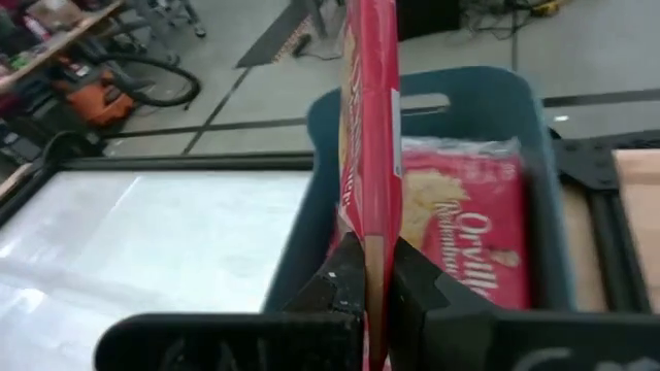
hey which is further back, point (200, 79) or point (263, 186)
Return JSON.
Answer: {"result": "point (200, 79)"}
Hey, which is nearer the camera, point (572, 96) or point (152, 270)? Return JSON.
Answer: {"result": "point (152, 270)"}
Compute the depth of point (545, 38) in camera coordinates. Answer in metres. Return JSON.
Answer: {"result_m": 1.78}
